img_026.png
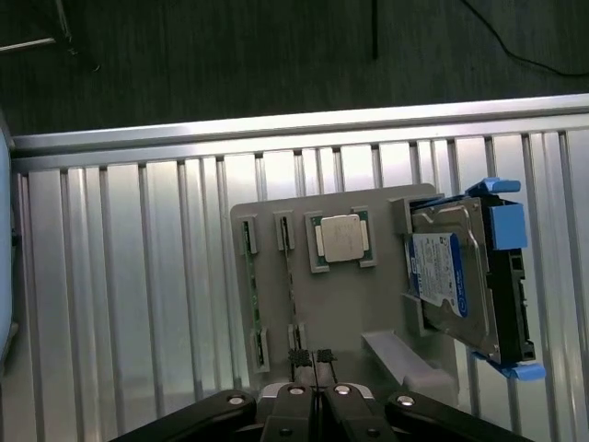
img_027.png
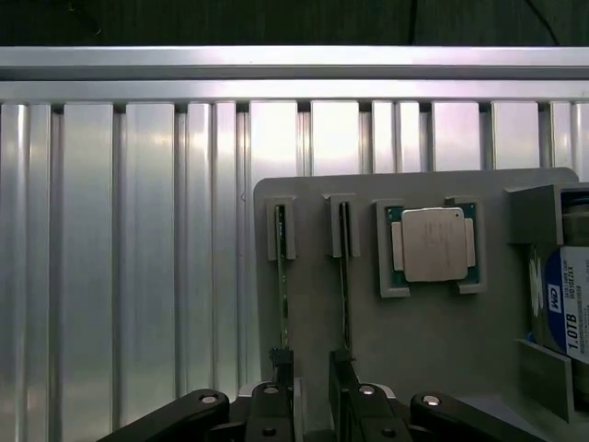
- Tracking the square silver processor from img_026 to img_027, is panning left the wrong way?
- yes
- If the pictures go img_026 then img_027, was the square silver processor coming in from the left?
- yes
